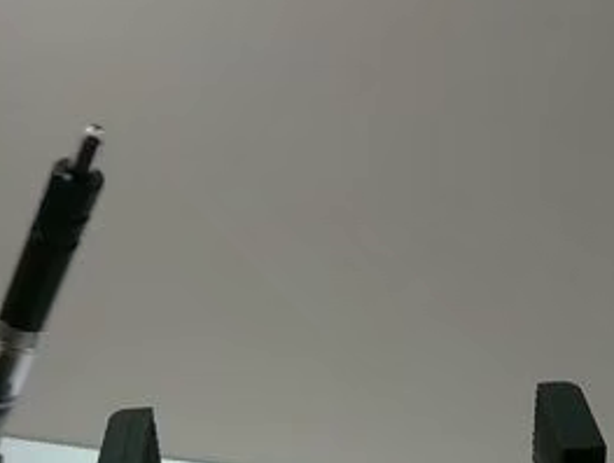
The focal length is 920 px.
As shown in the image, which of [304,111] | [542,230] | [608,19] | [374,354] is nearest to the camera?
[608,19]

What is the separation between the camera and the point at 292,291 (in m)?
0.641

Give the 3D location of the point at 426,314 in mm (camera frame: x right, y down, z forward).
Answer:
(75, 52, 586)

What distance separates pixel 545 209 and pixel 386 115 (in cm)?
10.6

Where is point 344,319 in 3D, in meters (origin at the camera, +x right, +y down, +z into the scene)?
(0.025, 0.058, 0.626)

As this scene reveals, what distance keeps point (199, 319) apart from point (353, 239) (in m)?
0.170

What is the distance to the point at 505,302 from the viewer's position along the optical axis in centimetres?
54.9

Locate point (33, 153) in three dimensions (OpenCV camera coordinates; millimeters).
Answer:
(-216, -62, 728)

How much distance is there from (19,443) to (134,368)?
0.205 meters

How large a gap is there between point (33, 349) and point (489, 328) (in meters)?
0.380

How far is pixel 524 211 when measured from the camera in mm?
516

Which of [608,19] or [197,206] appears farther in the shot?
[197,206]

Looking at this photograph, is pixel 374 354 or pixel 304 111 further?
pixel 374 354

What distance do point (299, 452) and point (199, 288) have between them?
0.474 feet

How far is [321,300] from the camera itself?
63.0 cm

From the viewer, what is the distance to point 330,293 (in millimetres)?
623

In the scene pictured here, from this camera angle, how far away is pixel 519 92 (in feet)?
1.594

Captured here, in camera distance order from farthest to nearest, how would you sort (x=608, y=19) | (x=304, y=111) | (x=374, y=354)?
(x=374, y=354) → (x=304, y=111) → (x=608, y=19)

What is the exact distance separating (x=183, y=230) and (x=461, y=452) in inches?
9.74

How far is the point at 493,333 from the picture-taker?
563 mm

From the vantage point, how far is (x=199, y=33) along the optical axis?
1.934ft

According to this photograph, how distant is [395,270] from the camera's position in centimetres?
58.5
